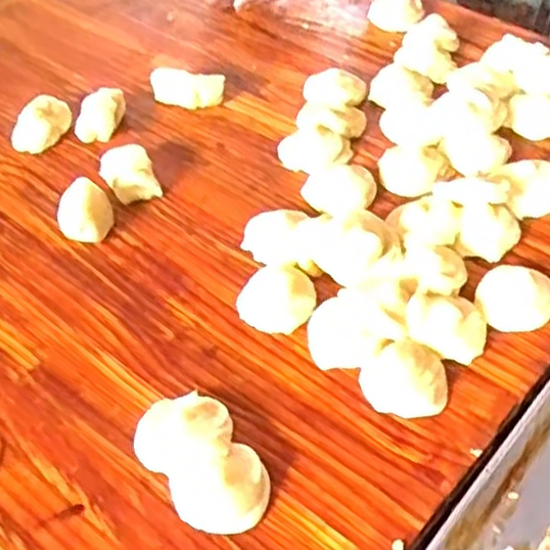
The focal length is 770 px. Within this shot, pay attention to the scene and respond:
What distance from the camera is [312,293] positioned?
0.800 metres

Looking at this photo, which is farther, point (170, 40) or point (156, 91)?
point (170, 40)

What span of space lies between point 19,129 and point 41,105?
0.041 metres

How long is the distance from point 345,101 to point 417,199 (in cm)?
19.9

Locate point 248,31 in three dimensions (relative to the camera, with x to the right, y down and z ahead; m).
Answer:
(-0.041, -0.387, 1.235)

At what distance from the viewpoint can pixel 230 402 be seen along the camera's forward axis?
738 mm

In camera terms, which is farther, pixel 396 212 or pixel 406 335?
pixel 396 212

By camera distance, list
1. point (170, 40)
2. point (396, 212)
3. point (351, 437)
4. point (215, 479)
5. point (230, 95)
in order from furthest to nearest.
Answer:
point (170, 40), point (230, 95), point (396, 212), point (351, 437), point (215, 479)

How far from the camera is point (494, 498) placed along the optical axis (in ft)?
2.243

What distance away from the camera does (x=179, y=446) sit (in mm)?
665

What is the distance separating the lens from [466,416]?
2.339 ft

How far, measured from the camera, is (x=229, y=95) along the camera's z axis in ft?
3.556

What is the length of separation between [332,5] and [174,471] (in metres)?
0.847

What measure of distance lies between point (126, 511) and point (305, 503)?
0.157 metres

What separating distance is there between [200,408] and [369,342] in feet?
0.571

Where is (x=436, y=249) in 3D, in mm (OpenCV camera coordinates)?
(173, -27, 824)

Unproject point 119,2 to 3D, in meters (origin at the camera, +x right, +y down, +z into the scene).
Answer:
(-0.266, -0.465, 1.339)

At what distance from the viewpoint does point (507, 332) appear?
774 mm

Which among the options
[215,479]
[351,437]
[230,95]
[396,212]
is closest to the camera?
[215,479]

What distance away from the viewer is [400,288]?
2.538 ft

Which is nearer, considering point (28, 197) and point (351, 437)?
point (351, 437)

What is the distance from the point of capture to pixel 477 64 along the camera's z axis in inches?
43.27

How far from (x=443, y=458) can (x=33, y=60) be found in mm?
783
